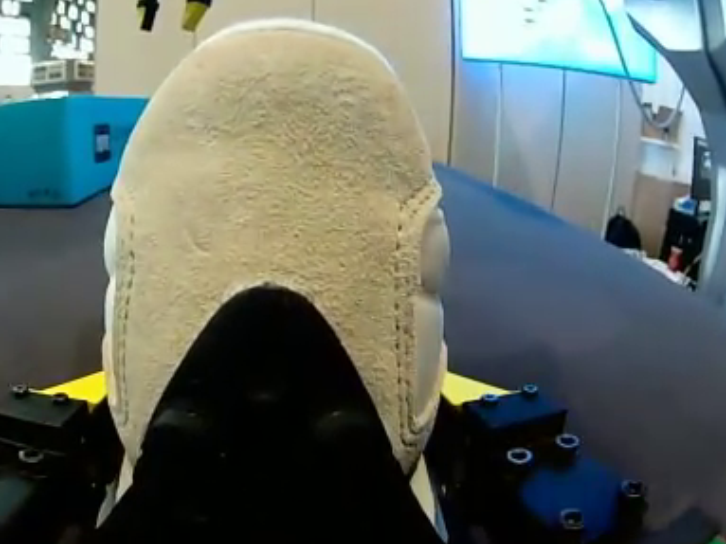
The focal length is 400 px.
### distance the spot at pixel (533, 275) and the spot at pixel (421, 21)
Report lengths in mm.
That's roughly 2130 mm.

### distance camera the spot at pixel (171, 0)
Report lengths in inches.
It's about 75.1 in away.

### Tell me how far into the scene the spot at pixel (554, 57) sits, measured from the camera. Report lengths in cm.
157.4 cm or so.

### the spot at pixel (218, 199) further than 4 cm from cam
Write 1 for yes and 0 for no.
1

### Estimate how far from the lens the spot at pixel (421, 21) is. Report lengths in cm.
Around 192.2 cm.

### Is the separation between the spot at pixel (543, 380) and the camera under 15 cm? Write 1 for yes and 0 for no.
0

